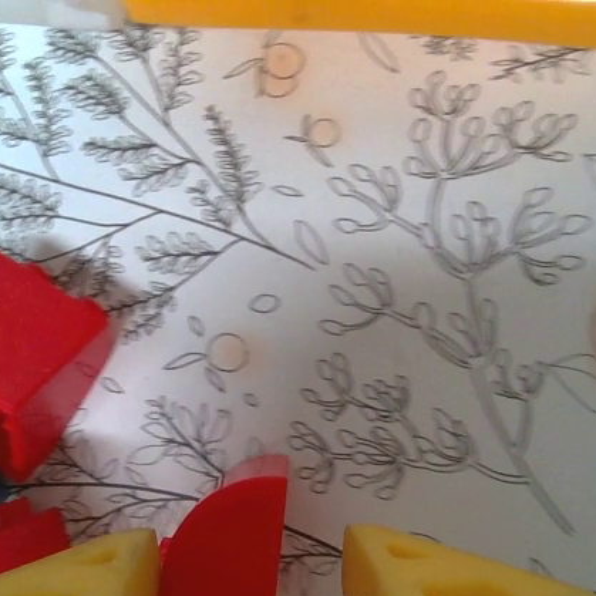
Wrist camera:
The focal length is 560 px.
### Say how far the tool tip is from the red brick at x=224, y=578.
approx. 0.7 centimeters

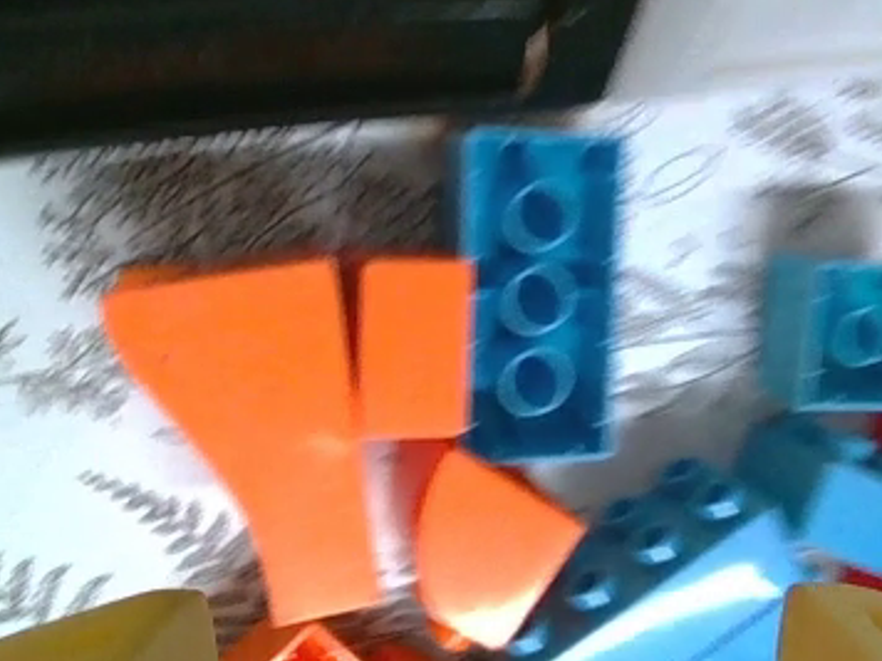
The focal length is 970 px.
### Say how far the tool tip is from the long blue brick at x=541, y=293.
approx. 9.9 centimeters

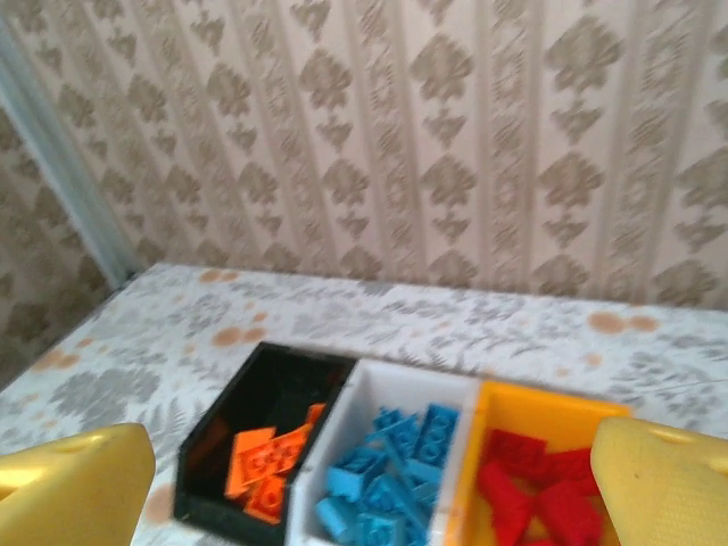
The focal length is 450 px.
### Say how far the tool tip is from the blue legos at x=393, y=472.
approx. 32.4 centimeters

